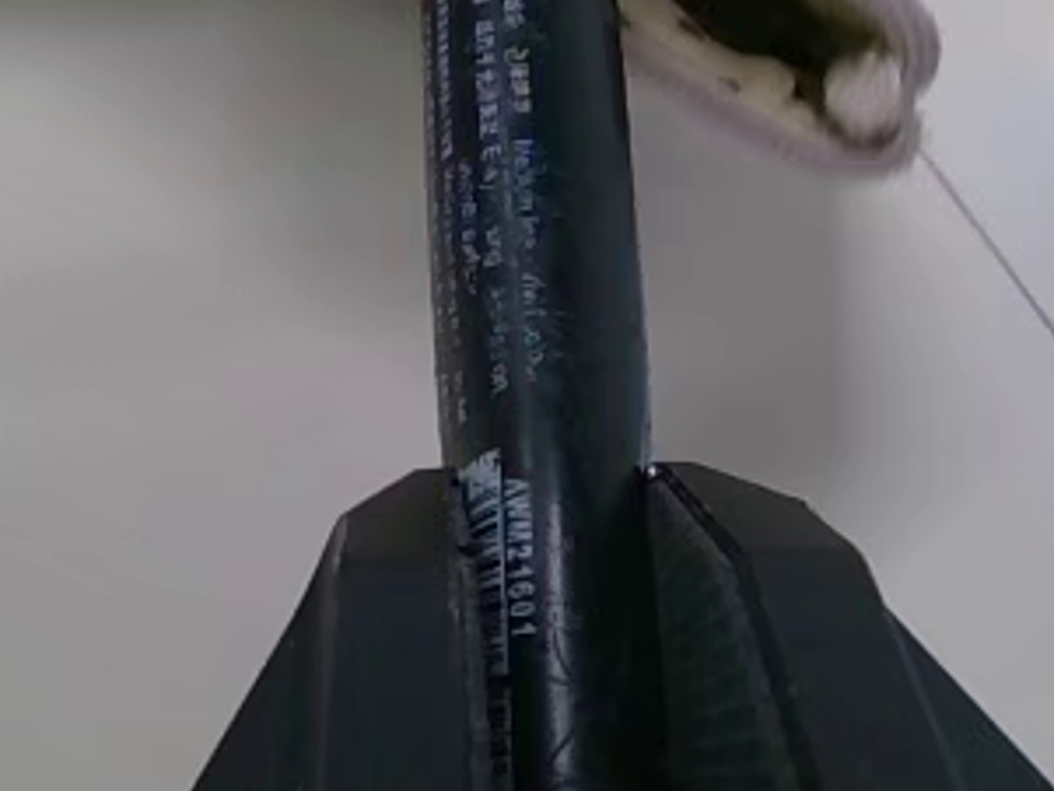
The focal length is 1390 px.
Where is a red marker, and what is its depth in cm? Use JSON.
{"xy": [519, 306], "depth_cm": 10.0}
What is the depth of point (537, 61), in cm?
10.7
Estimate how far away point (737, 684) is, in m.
0.070
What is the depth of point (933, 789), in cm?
6.2
